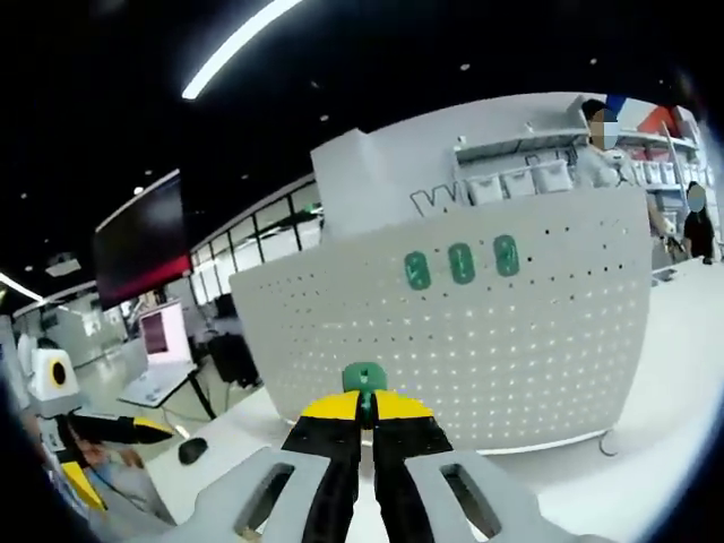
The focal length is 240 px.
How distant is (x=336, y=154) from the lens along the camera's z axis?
2.69 meters

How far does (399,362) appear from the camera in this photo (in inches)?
12.32

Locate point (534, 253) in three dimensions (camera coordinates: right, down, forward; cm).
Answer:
(18.1, -2.8, 21.1)

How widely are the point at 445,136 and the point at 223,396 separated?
3.90 m

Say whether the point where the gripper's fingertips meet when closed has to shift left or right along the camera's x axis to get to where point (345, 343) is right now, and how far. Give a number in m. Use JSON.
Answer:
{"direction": "left", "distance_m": 0.042}

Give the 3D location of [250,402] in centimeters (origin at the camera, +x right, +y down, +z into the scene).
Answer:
(-35.5, 37.4, 60.5)

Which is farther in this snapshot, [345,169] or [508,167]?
[345,169]

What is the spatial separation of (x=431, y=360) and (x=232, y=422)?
577mm

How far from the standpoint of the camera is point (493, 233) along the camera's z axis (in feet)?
0.75

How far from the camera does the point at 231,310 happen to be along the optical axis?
2781 mm

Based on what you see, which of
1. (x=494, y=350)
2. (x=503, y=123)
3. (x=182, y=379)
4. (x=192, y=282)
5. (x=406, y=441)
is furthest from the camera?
(x=192, y=282)

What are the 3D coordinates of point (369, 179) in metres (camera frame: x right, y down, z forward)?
(0.035, -1.164, 2.596)

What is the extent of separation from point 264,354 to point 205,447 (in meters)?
0.32

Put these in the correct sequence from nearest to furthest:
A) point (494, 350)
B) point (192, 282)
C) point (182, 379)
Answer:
point (494, 350) < point (182, 379) < point (192, 282)

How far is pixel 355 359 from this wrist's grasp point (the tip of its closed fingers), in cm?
22.8

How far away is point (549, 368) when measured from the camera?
22.1cm

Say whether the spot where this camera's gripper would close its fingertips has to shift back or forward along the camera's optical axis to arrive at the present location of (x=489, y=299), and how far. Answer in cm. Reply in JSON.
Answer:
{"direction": "forward", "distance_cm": 11.7}

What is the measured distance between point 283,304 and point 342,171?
270.4 centimetres

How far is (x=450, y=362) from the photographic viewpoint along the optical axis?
0.919 feet

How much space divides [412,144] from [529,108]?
1598 millimetres

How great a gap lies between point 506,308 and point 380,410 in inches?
8.39

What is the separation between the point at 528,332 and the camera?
0.750ft

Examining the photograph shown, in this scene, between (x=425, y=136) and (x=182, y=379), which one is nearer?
(x=182, y=379)

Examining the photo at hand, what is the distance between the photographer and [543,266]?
0.21 meters

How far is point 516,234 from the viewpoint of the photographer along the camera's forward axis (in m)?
0.22

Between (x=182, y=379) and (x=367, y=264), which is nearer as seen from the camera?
(x=367, y=264)

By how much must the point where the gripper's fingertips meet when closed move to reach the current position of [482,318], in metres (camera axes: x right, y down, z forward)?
(0.123, -0.011, 0.125)
